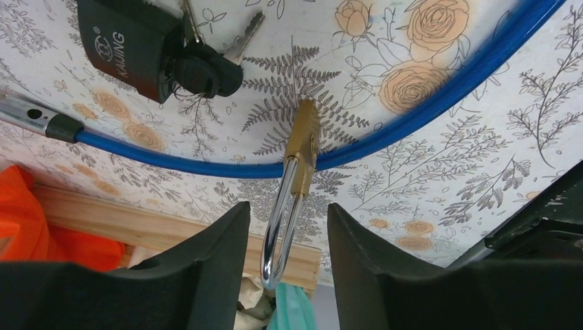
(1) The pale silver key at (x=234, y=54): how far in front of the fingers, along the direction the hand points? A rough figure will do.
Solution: 3 in
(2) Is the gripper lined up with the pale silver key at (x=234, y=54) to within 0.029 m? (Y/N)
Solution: N
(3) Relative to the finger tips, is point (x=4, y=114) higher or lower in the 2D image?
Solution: higher
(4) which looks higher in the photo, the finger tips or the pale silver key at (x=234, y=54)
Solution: the pale silver key at (x=234, y=54)
